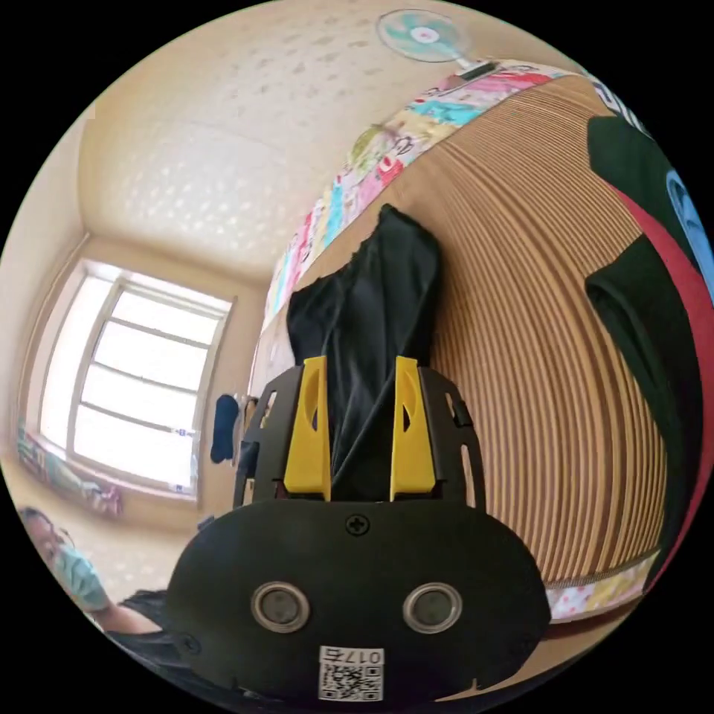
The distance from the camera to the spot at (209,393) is 152 cm.
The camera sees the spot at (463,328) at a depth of 23 cm.
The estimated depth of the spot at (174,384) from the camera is 145 cm.
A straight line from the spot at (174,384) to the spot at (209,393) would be 40 cm long.
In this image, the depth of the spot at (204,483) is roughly 129 cm.
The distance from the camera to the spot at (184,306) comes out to 164 cm.
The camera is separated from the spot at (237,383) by 167 cm.
